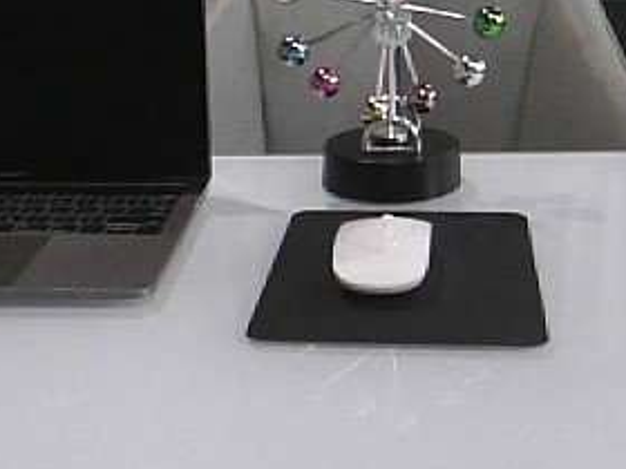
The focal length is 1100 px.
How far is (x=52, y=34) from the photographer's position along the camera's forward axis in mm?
817

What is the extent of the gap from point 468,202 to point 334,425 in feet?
1.052

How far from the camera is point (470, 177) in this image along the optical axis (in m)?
0.845

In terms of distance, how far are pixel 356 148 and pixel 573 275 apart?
0.224 m

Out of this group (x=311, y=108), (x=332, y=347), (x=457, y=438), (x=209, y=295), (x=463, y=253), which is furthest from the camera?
(x=311, y=108)

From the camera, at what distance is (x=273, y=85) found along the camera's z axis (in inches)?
41.12

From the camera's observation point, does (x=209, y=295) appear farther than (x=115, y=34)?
No

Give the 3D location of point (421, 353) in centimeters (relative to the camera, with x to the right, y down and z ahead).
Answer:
(5.7, 6.3, 57.6)

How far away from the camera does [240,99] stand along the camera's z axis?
1023 mm

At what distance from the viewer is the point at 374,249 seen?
65.4 cm

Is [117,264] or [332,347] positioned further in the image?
[117,264]

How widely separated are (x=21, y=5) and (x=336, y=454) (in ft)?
1.565

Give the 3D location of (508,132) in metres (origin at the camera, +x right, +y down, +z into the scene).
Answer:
(0.184, -0.095, 1.037)

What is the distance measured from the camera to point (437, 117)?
103.8 cm

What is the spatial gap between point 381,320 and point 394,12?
0.886 feet

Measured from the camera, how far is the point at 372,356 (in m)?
0.575

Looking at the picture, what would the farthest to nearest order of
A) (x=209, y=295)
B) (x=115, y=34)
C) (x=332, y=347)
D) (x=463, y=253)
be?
(x=115, y=34), (x=463, y=253), (x=209, y=295), (x=332, y=347)

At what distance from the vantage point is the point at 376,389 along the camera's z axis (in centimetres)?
54.2

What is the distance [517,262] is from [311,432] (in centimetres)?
23.3

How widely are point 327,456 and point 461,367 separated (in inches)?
4.21

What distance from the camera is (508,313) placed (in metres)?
0.616

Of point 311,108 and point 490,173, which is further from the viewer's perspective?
point 311,108

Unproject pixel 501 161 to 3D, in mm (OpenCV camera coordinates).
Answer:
(150, -58, 877)
